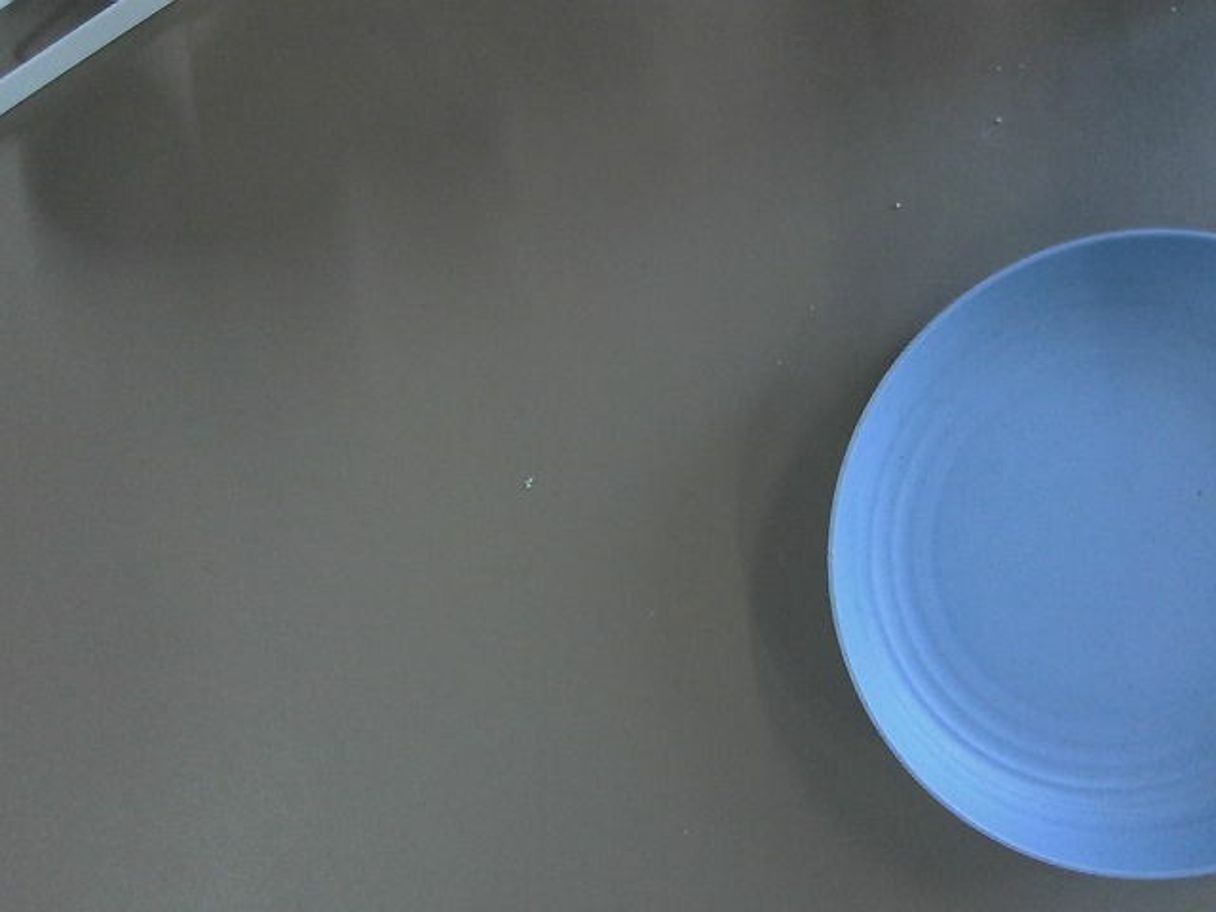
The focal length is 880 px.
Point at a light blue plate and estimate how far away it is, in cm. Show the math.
Position in the image: (1023, 546)
Edges: (1022, 261), (1022, 850)
Apparent size = 850 − 261 = 589 px
Physical size ≈ 20.5 cm
Depth = focal length × physical size / apparent size = 880 × 20.5 / 589 = 30.6 cm
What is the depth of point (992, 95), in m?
0.33
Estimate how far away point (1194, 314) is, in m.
0.32
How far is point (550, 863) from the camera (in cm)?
34.3
